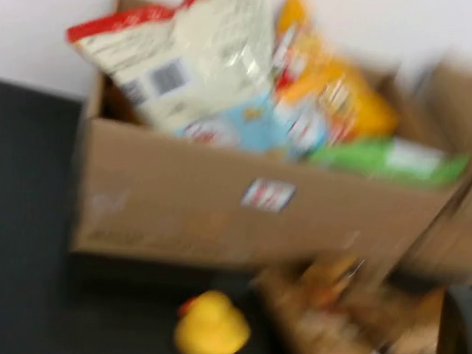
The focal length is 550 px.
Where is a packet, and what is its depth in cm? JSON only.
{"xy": [191, 60], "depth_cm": 39.3}
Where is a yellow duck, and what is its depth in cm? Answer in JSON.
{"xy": [211, 331], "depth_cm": 42.0}
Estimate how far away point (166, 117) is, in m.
0.401
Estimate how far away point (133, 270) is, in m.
0.461
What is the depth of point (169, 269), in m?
0.477
